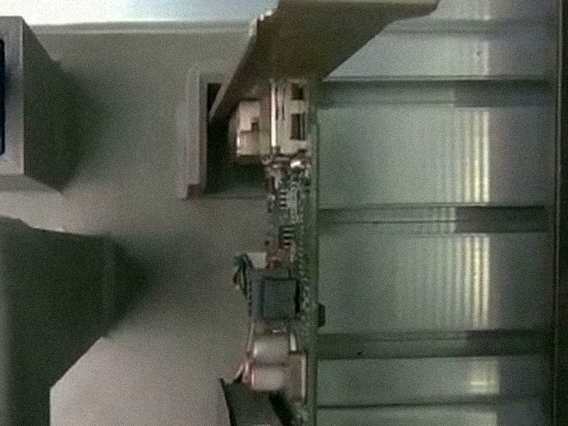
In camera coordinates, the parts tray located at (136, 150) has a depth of 190 millimetres.
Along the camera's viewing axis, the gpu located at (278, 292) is 122 millimetres out.
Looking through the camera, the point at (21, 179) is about 156 millimetres away.
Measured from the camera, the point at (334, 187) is 203 millimetres away.
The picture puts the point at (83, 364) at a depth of 184 millimetres.
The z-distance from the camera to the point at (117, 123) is 190 millimetres.
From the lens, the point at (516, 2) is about 211 millimetres away.
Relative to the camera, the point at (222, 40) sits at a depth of 197 millimetres.
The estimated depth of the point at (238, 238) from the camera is 193 millimetres.
